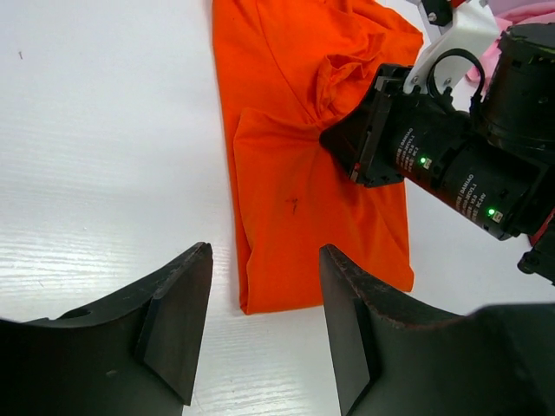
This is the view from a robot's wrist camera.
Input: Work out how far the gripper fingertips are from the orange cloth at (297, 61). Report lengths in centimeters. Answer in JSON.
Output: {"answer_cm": 29.3}
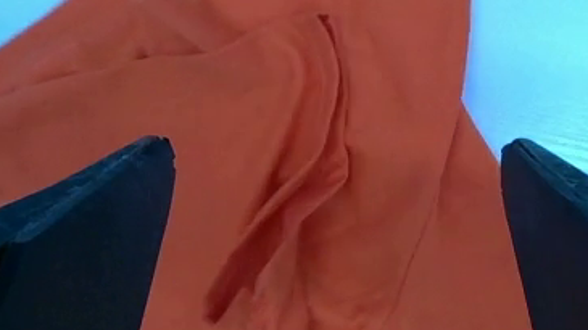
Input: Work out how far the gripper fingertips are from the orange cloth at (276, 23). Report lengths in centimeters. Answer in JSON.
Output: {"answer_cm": 13.9}
